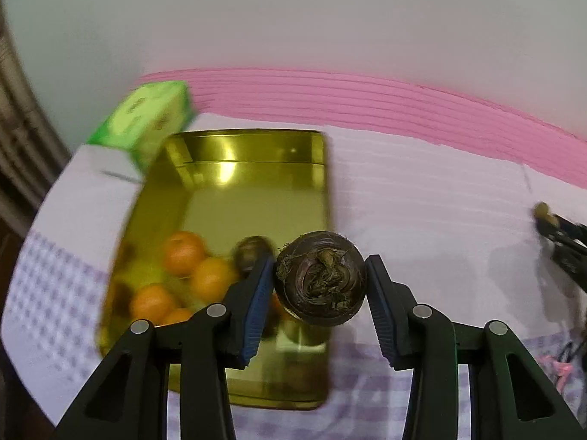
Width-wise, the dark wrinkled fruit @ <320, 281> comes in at 37 mm.
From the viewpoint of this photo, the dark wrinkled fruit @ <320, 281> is 98 mm away.
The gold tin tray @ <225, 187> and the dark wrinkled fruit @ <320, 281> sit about 200 mm from each other.
